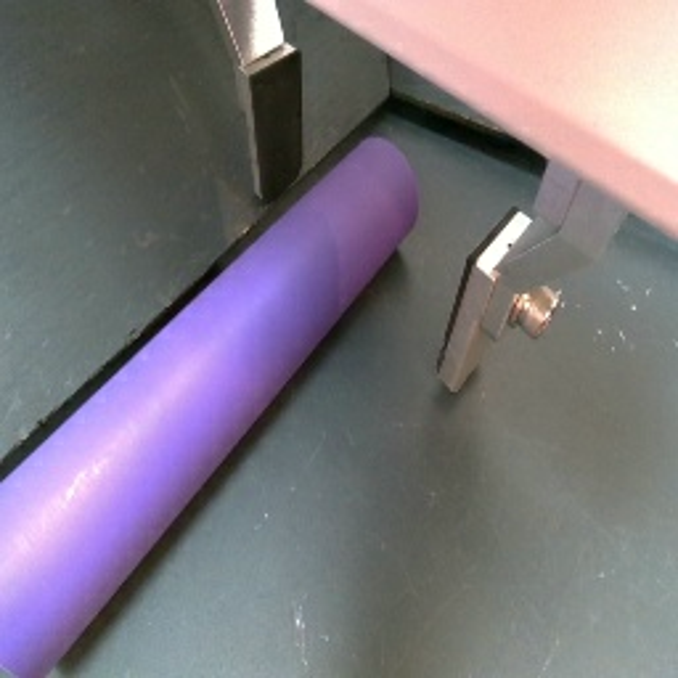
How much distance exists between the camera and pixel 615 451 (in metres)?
0.120

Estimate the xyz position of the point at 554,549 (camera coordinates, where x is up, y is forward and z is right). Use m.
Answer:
(-0.041, 0.107, 0.058)

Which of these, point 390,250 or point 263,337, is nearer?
point 263,337

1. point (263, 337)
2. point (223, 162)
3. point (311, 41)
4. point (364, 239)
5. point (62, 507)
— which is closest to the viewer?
point (62, 507)

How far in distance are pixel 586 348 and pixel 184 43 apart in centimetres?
16.8

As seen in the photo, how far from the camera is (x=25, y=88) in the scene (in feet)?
0.423

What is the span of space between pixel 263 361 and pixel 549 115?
81mm

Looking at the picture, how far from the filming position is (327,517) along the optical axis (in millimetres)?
115

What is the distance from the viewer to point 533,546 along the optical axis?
0.108 meters

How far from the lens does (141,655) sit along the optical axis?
100 millimetres

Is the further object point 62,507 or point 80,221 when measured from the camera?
point 80,221

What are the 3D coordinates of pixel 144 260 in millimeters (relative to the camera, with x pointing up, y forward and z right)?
(21, 145, -66)

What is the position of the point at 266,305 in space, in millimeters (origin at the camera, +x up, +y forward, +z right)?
(8, 118, -18)

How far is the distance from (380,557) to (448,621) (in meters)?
0.020

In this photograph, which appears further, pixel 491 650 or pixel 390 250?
pixel 390 250

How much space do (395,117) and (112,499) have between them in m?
0.194

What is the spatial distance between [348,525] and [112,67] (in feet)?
0.457

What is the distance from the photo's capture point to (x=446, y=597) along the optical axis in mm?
103

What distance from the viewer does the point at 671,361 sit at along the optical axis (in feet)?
0.442

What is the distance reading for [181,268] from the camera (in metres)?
0.152

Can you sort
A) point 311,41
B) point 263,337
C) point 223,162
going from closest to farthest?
point 263,337
point 223,162
point 311,41

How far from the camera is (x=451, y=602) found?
10.3cm

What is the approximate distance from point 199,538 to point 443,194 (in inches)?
5.70
